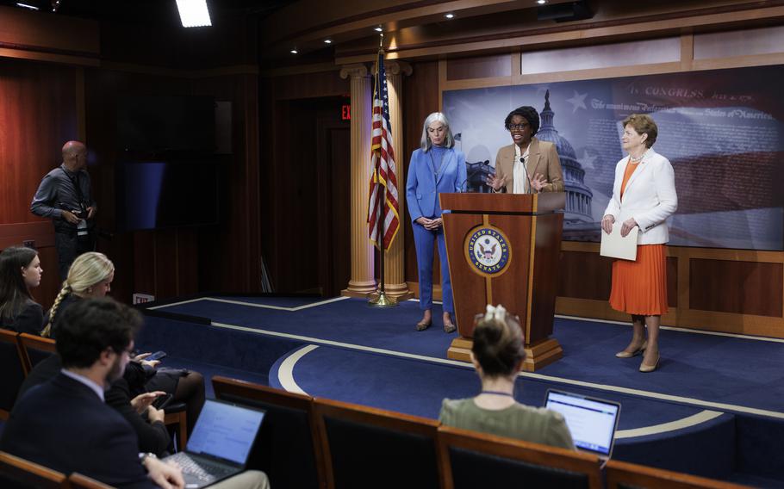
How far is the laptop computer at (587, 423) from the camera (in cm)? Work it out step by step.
Edge pixels: (544, 406), (618, 422)
Real span ≈ 23.5 cm
Span in the image = √((618 − 544)² + (422 − 406)²) = 76 px
Focal length ≈ 800 px
Depth = focal length × real span ÷ span in the image = 800 × 23.5 ÷ 76 = 247.4 cm
